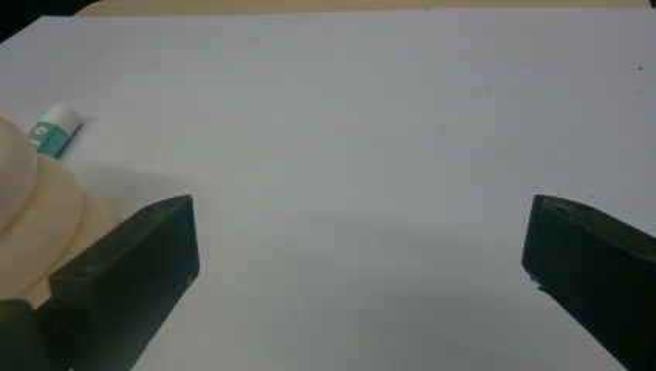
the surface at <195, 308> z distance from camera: 189 mm.
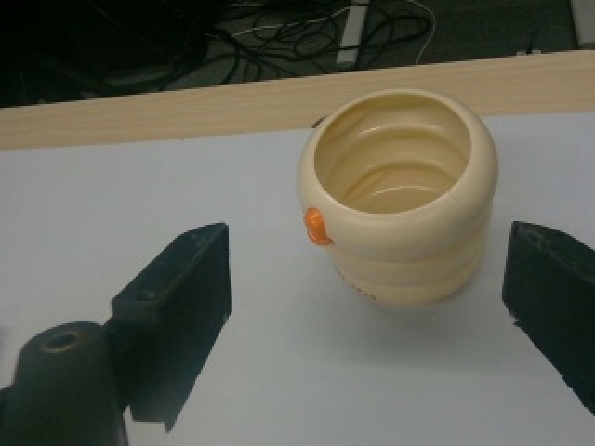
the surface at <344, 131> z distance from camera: 231 mm.
